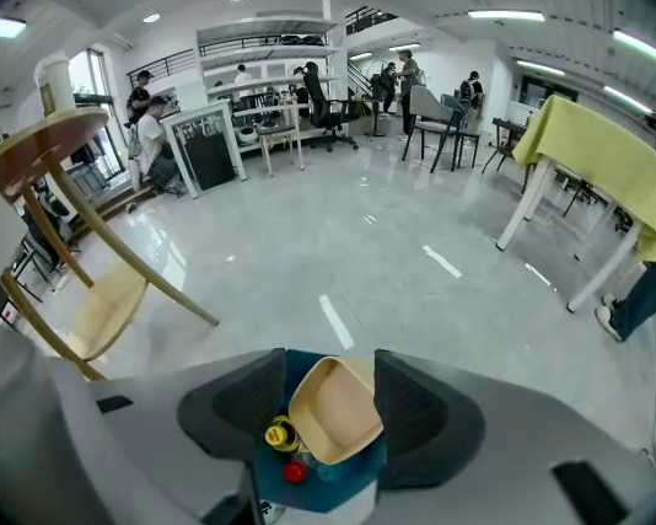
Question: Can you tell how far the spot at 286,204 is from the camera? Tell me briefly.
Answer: The depth of the spot at 286,204 is 4.0 feet.

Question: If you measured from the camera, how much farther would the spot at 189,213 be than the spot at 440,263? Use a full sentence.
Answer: The additional distance from the camera to the spot at 189,213, beyond the spot at 440,263, is 1.8 feet.

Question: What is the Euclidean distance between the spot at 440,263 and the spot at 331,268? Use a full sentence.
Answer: The vector from the spot at 440,263 to the spot at 331,268 has a length of 1.6 feet.

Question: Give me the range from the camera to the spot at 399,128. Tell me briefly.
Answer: The spot at 399,128 sits 12.2 feet from the camera.

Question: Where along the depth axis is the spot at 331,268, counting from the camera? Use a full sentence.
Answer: From the lens, the spot at 331,268 is about 2.6 feet away.

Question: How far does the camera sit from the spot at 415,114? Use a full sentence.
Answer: In camera coordinates, the spot at 415,114 has a depth of 4.6 feet.

